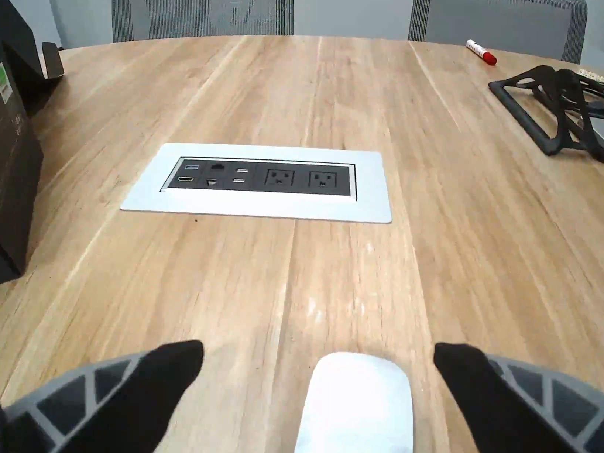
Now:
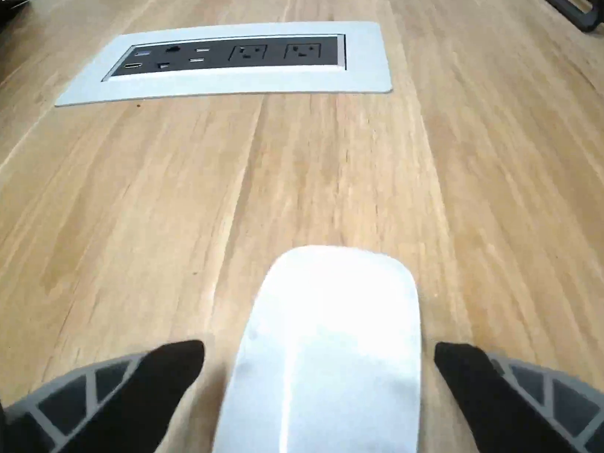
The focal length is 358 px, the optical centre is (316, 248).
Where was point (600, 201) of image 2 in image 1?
[540, 317]
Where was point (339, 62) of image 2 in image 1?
[351, 193]
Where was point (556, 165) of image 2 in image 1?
[509, 288]
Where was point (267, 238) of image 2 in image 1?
[306, 343]
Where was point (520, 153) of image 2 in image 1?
[483, 278]
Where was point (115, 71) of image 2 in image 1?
[170, 183]
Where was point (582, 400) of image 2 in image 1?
on the gripper
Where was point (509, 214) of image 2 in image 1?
[472, 328]
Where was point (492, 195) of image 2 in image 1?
[461, 313]
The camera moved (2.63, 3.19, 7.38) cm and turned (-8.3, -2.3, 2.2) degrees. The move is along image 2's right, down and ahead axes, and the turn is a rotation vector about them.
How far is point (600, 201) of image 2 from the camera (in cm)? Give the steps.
Match in image 1: (540, 317)
Lens distortion: too large to triangulate
Estimated depth ≈ 16.7 cm
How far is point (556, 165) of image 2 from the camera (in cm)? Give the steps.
Match in image 1: (509, 288)
Lens distortion: too large to triangulate
Estimated depth ≈ 18.4 cm
